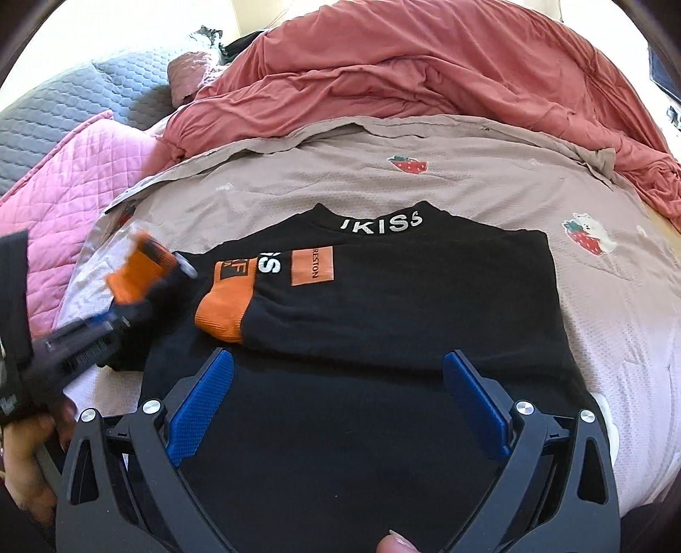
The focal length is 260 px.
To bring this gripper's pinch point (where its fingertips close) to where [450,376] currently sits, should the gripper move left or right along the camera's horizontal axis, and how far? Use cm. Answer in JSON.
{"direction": "right", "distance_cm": 4.9}

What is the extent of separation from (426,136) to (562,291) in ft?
1.227

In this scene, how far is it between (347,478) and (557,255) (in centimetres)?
31.3

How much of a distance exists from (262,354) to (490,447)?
177 mm

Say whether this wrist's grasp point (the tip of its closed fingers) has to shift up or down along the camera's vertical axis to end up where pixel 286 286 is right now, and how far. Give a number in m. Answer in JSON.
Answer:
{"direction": "up", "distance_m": 0.031}

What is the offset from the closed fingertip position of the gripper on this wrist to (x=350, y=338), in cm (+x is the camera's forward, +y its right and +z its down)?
(6.9, 0.8, 0.9)

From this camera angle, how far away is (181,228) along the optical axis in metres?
0.351

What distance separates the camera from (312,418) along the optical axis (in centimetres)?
16.3

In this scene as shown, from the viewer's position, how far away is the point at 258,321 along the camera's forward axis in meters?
0.206

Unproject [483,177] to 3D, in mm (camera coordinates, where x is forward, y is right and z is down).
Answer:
(331, 222, -156)

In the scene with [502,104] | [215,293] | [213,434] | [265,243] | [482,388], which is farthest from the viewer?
[502,104]

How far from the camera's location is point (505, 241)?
0.240 metres

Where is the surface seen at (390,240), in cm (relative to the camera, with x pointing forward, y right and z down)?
(26.6, 5.5, -4.1)

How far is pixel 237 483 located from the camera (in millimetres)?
131

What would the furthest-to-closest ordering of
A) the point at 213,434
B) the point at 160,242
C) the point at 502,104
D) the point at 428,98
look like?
the point at 428,98 → the point at 502,104 → the point at 160,242 → the point at 213,434

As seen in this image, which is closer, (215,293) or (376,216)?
(215,293)

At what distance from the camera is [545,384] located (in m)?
0.146

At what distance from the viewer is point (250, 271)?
24.7 cm

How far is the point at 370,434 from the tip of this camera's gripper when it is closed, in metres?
0.073

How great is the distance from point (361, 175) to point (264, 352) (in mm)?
272

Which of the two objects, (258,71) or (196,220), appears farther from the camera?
(258,71)

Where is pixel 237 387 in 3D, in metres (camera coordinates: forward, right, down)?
(0.181, -0.079, 0.084)

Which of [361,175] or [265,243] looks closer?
[265,243]

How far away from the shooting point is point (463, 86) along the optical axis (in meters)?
0.397

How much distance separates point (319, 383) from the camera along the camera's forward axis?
0.180 metres

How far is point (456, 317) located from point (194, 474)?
0.246m

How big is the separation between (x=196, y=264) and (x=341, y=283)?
0.182 metres
